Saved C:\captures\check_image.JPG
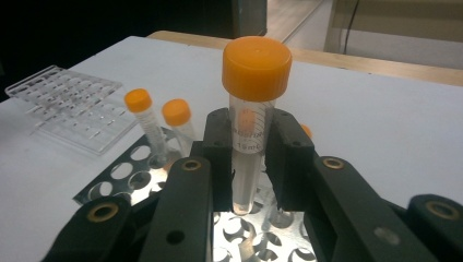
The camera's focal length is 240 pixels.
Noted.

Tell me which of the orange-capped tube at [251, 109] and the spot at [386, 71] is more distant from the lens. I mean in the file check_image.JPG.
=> The spot at [386, 71] lies farther out.
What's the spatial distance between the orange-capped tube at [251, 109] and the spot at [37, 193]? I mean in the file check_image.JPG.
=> roughly 33.8 centimetres
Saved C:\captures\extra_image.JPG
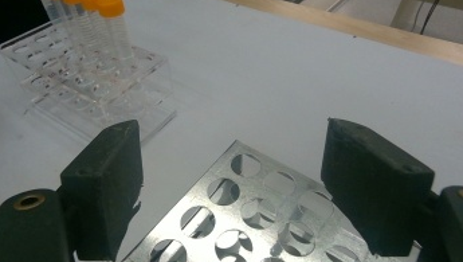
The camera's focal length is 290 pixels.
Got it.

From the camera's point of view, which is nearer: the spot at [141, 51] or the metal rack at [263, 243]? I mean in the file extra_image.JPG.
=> Closer: the metal rack at [263, 243]
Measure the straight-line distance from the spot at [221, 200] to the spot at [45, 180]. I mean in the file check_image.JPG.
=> Looks like 32.8 centimetres.
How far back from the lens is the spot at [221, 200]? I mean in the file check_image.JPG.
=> I'd estimate 8.0 centimetres.
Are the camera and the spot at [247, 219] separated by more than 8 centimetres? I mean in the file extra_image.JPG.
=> Yes.
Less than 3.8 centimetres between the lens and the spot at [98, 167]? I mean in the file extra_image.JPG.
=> No.
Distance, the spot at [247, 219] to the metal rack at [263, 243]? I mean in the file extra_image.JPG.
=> Looks like 1.5 centimetres.
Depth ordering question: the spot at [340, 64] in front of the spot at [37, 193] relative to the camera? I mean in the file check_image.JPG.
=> No.
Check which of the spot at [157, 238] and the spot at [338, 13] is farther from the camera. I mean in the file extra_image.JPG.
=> That would be the spot at [338, 13].
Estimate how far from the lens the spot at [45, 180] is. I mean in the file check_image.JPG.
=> Roughly 30.4 centimetres.
